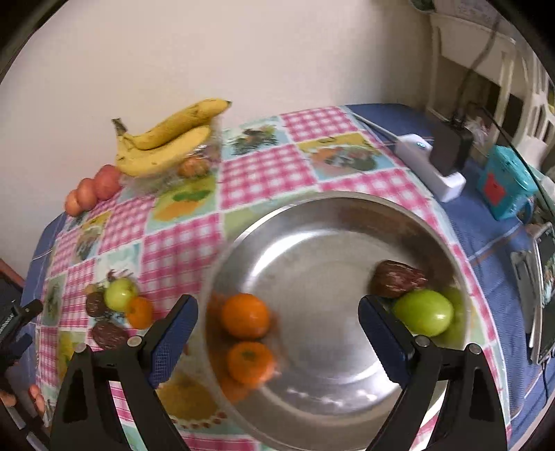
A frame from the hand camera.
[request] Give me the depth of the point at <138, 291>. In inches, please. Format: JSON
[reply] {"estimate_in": 8.7}
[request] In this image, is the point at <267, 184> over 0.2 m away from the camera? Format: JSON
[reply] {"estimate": true}
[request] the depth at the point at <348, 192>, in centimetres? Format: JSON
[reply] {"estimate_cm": 20.3}
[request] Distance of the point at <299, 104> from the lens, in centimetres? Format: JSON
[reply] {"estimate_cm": 38.2}
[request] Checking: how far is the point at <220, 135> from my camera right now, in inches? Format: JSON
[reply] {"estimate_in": 12.4}
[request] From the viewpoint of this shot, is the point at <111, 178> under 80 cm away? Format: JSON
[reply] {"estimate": true}
